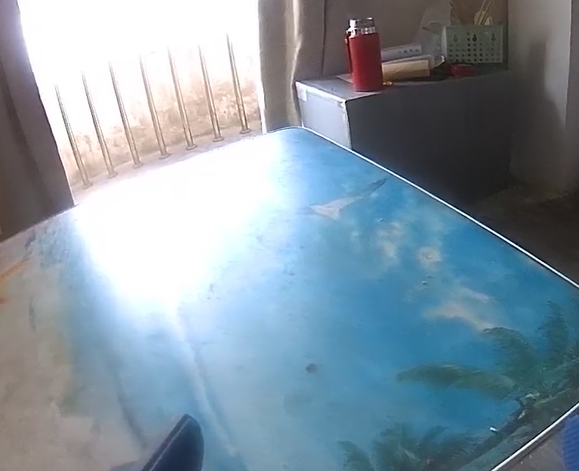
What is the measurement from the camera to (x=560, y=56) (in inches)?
43.27

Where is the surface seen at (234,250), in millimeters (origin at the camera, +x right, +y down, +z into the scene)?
(-49, 13, 402)

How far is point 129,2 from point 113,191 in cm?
173.9

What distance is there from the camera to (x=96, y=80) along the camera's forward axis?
6.589 ft

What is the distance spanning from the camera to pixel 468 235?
0.355 metres

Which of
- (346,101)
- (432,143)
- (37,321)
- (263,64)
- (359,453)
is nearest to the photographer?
(359,453)

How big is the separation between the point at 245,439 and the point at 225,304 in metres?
0.125

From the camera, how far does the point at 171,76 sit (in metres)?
2.125

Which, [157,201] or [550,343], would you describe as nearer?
[550,343]

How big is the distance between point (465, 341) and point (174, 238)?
29.9 centimetres

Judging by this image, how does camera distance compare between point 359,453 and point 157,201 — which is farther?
point 157,201

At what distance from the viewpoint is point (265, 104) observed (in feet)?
4.610

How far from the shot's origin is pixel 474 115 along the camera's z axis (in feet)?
3.850

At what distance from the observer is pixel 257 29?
1267mm

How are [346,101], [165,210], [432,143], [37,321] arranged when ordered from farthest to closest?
[432,143]
[346,101]
[165,210]
[37,321]

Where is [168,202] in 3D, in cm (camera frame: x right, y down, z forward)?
(-14.5, -4.2, 53.0)

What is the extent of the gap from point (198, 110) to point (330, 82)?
3.879 ft

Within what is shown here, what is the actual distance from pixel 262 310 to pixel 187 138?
2.120 metres

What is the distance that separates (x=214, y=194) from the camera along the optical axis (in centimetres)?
52.1

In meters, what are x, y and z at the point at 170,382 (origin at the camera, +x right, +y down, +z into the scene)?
(-0.081, 0.092, 0.279)

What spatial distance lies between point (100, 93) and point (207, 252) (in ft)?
6.565

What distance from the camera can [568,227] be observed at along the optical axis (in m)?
1.113
